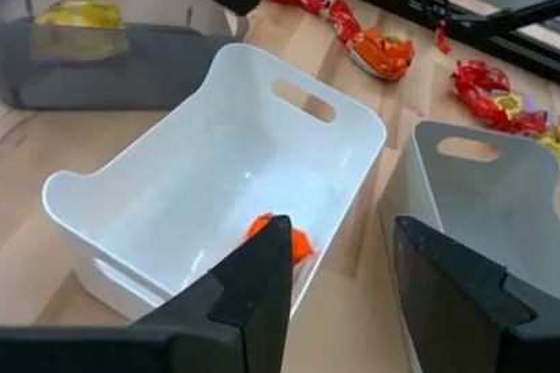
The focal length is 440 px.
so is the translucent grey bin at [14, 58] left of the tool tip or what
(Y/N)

Y

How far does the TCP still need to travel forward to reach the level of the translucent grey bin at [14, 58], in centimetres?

20.6 cm

